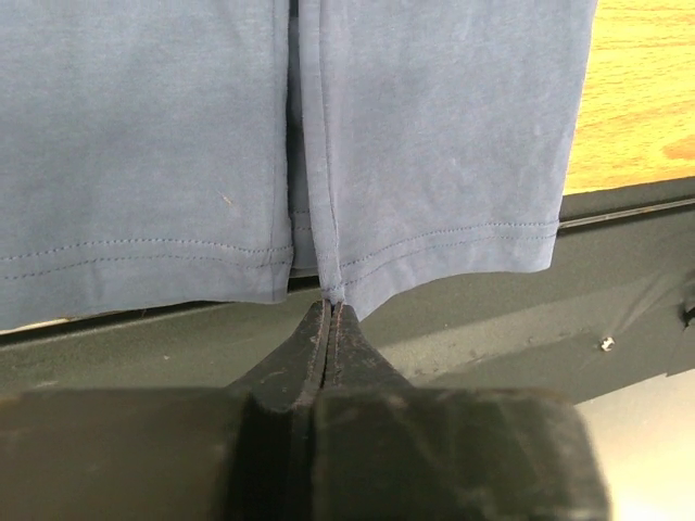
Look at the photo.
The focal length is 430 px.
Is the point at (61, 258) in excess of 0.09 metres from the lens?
Yes
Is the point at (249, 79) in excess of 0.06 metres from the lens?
Yes
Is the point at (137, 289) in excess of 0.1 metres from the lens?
Yes
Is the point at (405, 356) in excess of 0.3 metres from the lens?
No
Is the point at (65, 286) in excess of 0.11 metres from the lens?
Yes
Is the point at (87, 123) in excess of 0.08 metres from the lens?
Yes
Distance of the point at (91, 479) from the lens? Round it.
About 0.03 metres
